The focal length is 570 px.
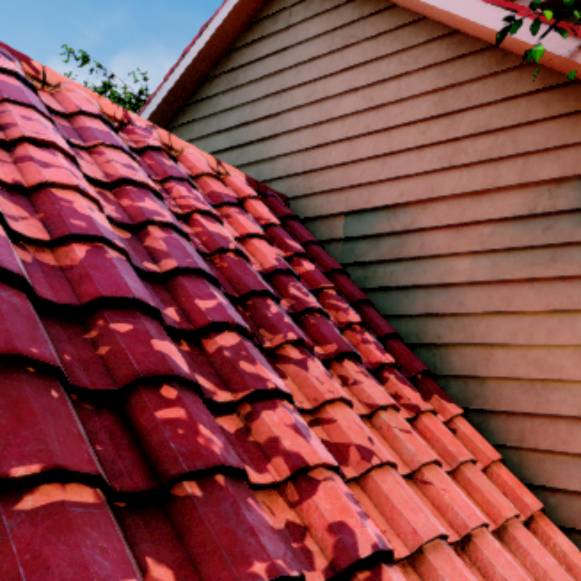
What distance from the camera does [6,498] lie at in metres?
1.38

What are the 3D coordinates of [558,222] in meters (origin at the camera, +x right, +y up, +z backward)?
(1.98, 0.49, -4.08)

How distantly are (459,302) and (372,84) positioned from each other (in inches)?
95.0

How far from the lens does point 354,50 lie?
5846 millimetres

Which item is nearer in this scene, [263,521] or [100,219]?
[263,521]

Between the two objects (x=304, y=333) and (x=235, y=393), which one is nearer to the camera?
(x=235, y=393)

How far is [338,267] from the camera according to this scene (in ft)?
16.4

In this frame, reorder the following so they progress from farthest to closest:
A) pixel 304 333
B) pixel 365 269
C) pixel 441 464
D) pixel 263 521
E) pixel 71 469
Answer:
pixel 365 269, pixel 304 333, pixel 441 464, pixel 263 521, pixel 71 469

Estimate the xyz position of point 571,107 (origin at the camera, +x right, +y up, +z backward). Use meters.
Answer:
(2.11, 1.36, -4.21)

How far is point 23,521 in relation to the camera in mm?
1341

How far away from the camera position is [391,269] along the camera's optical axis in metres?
4.96

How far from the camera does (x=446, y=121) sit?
4.93 meters

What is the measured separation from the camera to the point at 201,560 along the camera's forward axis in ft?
5.22

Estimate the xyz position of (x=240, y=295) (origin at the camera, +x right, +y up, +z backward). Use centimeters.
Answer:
(-27, -4, -331)

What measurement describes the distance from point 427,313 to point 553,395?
4.00 ft

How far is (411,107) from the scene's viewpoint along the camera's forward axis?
5.22 m

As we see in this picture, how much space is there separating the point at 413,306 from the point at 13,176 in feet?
10.0

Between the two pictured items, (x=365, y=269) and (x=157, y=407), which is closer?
(x=157, y=407)

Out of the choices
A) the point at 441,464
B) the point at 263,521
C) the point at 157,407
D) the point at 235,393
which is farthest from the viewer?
the point at 441,464

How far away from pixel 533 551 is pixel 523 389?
132cm

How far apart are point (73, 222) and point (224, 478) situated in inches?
55.0

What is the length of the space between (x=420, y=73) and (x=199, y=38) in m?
3.10

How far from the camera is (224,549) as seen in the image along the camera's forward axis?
1.61 m
